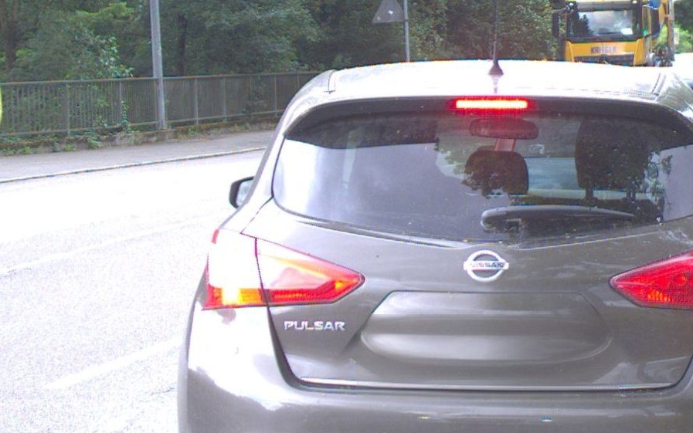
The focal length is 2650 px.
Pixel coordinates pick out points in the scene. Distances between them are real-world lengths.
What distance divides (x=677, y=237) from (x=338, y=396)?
1.02 m

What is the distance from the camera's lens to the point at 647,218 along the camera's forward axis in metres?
6.98

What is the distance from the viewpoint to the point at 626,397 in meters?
6.98

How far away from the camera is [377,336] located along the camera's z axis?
278 inches

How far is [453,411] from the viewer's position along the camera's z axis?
702 centimetres

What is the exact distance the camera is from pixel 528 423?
696 centimetres

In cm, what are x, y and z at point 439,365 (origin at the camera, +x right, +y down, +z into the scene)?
(25, 40, 709)

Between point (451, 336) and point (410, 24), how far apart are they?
62923 mm

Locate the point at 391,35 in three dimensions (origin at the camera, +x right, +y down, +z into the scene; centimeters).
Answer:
(119, -478, 7034)

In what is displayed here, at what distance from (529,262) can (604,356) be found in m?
0.33

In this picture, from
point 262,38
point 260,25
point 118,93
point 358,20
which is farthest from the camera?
point 358,20

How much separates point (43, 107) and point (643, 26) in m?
32.3

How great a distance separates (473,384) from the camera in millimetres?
7052

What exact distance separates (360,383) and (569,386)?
0.56 m

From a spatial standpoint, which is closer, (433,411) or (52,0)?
(433,411)

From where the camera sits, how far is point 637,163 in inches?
287

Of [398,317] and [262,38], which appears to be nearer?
[398,317]

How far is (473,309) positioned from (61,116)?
132 feet

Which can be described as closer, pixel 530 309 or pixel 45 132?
pixel 530 309

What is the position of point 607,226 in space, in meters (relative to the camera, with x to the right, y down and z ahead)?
(0.69, 0.03, 7.03)

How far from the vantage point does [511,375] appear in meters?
7.07

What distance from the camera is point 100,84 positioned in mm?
48056

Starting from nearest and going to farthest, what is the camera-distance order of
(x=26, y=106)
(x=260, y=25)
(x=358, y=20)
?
(x=26, y=106)
(x=260, y=25)
(x=358, y=20)
